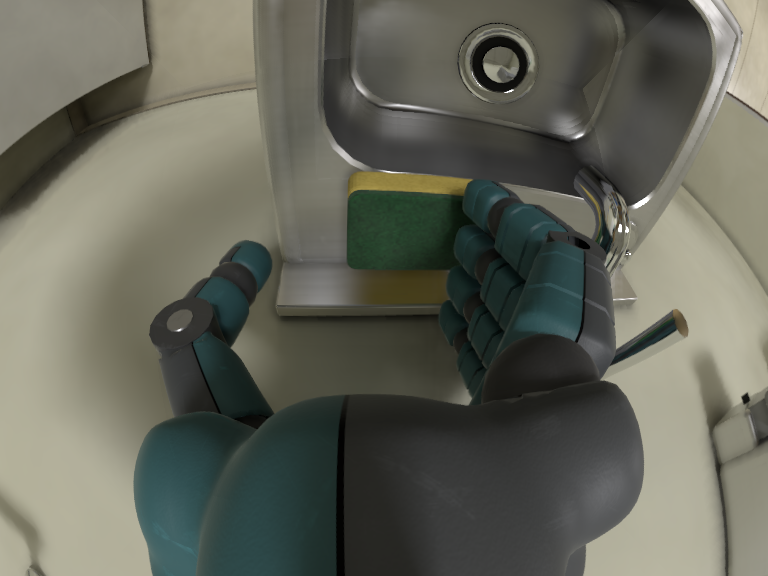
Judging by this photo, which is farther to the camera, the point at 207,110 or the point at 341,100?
the point at 207,110

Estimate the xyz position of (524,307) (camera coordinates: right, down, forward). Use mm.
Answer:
(32, 4, 61)

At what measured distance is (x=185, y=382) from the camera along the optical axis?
78 mm

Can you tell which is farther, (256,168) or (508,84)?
(256,168)

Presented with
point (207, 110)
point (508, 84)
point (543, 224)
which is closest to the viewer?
point (543, 224)

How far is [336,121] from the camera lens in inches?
6.98

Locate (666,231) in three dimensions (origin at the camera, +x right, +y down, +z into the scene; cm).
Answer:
(64.1, -12.8, 43.9)

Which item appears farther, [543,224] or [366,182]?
[366,182]

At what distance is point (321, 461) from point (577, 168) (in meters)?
0.34

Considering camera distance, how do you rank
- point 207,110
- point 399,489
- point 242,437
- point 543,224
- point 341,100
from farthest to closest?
point 207,110, point 341,100, point 543,224, point 242,437, point 399,489

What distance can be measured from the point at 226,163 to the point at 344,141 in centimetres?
31.0

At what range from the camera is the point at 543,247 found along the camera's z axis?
86 mm

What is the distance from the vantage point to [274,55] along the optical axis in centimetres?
11.7

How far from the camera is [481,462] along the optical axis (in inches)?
1.08

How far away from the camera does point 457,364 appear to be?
175 mm

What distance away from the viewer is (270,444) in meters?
0.03

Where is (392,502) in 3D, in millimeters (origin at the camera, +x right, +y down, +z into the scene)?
(1, 20, 22)

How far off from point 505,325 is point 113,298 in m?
0.34

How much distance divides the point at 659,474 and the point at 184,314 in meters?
0.38

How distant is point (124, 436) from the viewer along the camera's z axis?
0.14m

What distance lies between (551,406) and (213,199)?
395 millimetres

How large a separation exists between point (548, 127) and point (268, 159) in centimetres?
30.5

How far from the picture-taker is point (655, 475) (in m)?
0.15
